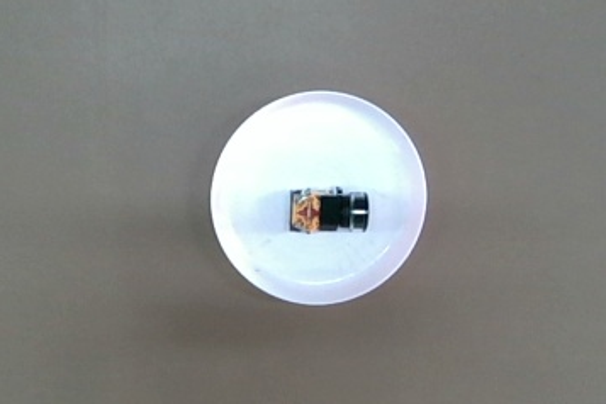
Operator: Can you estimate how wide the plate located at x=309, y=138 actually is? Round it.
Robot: about 19 centimetres
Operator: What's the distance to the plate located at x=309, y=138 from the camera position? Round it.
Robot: about 57 centimetres
